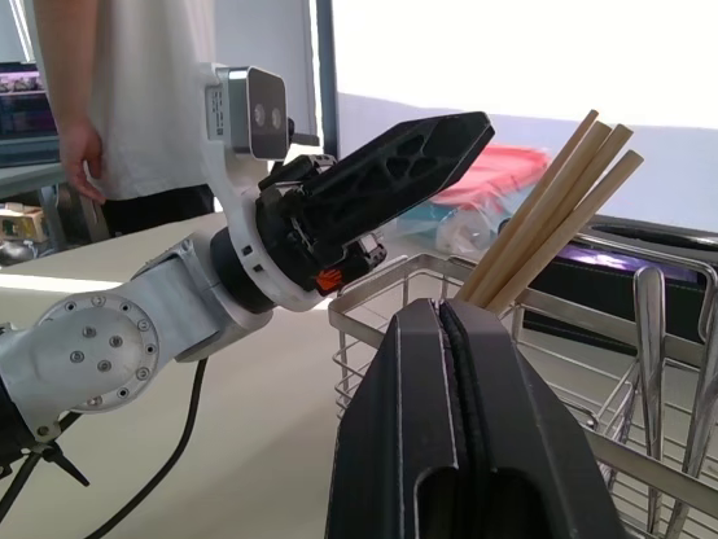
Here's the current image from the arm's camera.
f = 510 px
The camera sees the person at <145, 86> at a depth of 0.943 m.
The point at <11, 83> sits 1.194 m from the camera.
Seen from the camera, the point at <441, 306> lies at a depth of 0.090 m.
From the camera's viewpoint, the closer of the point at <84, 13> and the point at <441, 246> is the point at <441, 246>.
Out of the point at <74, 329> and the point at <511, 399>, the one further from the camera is the point at <74, 329>.
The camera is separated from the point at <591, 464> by 0.061 m.
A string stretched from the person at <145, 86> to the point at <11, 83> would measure 0.502 m.
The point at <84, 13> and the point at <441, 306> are 0.998 m apart.
